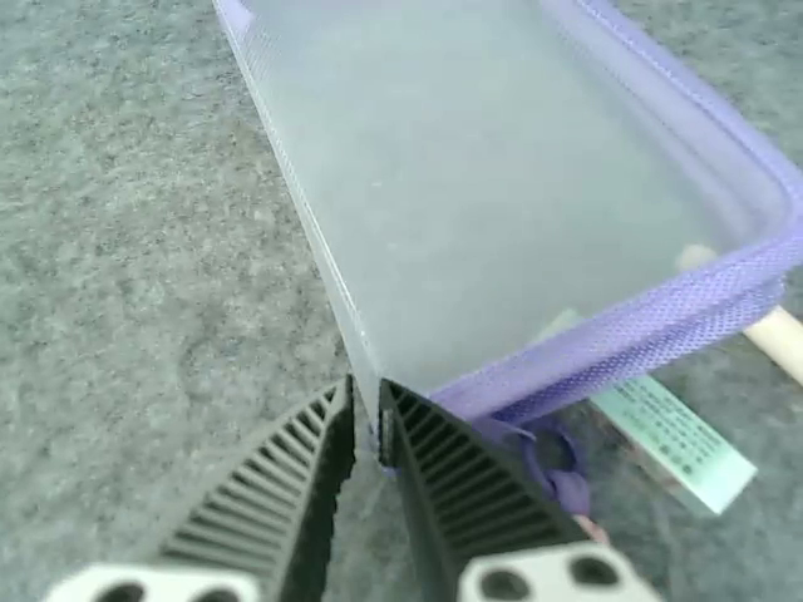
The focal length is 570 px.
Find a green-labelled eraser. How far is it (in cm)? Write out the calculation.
Pixel: (671, 439)
Edges: (644, 470), (694, 413)
Span in the image = √((694 − 644)² + (470 − 413)²) = 76 px
True span ≈ 2.0 cm
Depth = focal length × true span / span in the image = 570 × 2.0 / 76 = 15.0 cm
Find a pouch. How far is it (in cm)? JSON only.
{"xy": [502, 188], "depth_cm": 19.3}
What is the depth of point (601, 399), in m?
0.148
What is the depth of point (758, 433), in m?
0.156
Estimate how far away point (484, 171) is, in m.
0.197
